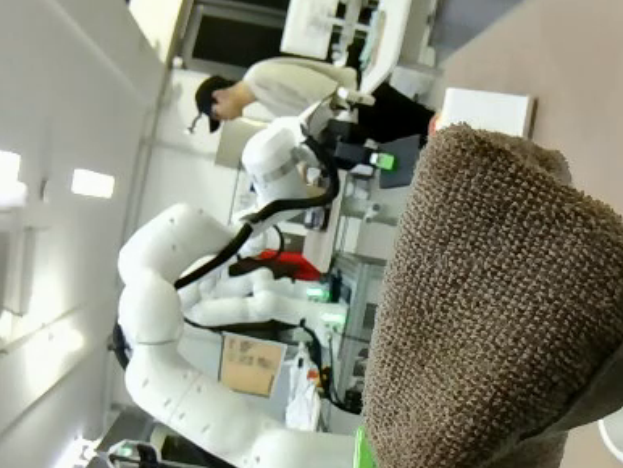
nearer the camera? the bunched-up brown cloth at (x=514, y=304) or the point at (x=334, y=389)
The bunched-up brown cloth at (x=514, y=304) is closer to the camera.

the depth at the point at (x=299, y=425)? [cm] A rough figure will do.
About 247 centimeters.

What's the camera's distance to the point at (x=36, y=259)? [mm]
Maybe 3404 millimeters.

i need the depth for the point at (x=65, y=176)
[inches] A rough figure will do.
Estimated at 145 inches.

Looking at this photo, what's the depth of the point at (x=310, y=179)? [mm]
1148 millimeters or so.

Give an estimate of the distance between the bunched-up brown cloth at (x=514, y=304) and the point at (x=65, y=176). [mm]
Roughly 3972 millimeters.

